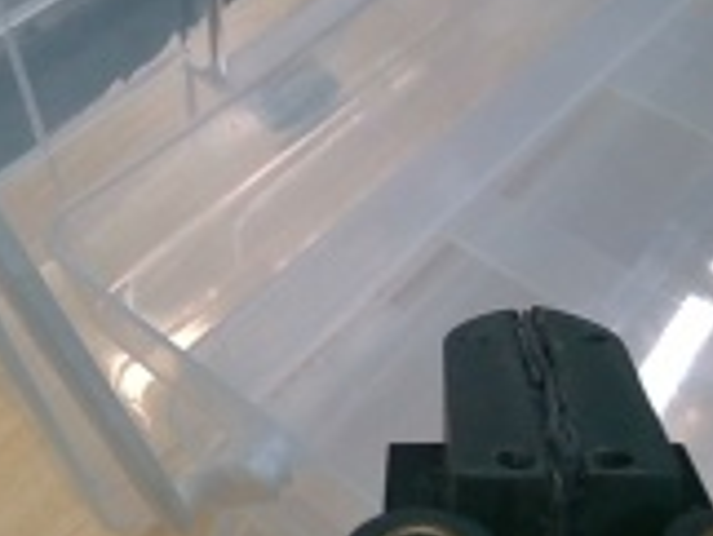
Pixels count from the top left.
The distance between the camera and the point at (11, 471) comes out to 0.380 meters.
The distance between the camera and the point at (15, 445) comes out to 0.387 meters.
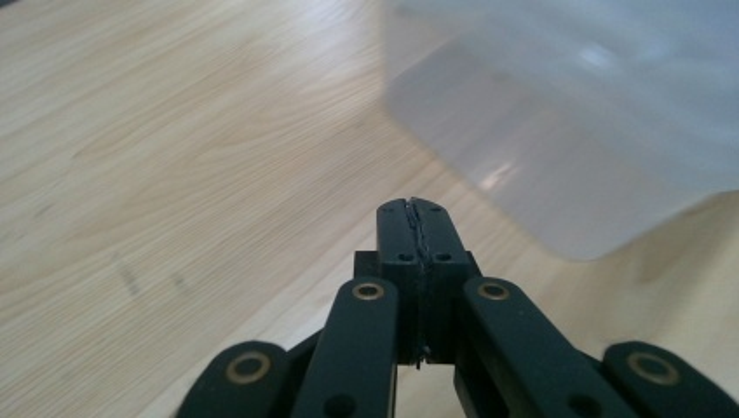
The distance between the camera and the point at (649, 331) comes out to 0.193 meters.
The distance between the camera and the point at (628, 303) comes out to 0.200 meters.
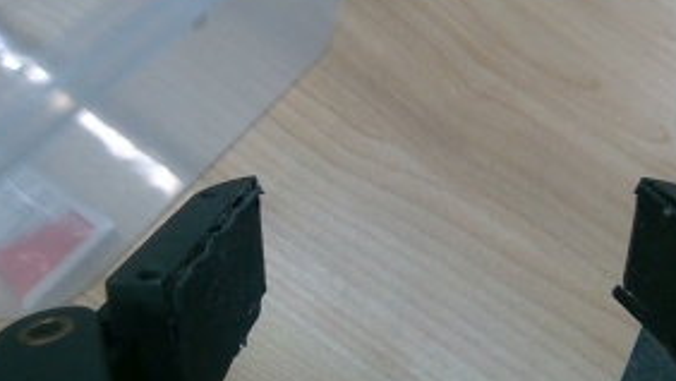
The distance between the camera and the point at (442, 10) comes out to 0.241 meters.
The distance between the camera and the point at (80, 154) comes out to 0.196 meters.
